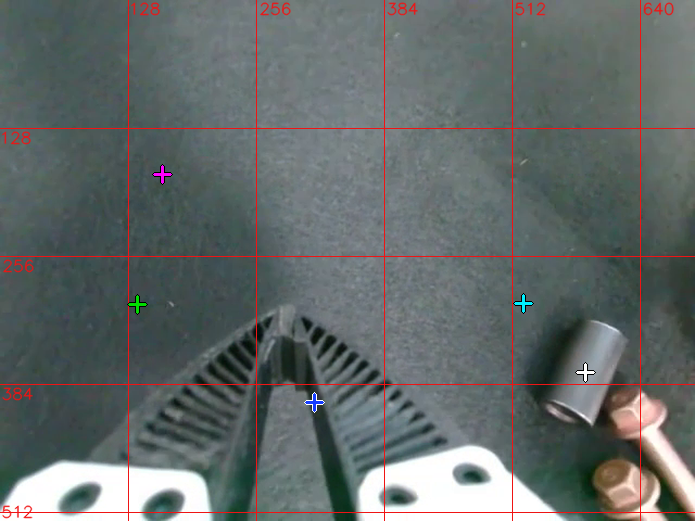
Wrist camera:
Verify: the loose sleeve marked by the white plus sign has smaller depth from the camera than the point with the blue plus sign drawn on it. no
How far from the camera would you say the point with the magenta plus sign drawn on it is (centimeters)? 17.2
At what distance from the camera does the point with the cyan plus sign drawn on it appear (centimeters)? 17.8
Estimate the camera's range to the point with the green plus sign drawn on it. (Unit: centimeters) 15.6
